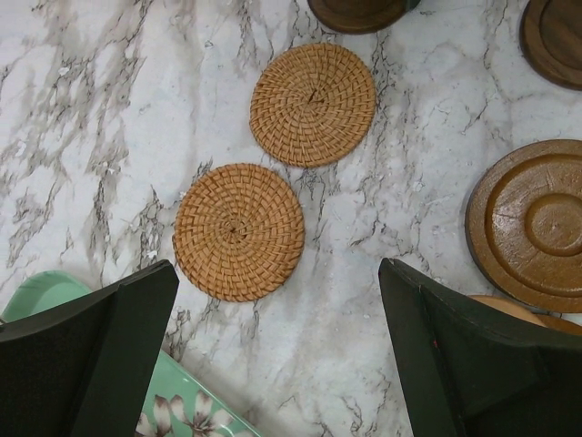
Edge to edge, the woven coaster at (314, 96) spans 9.6 cm.
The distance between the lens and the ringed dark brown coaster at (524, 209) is 22.9 cm.
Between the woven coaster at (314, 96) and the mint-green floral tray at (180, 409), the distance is 26.0 cm.
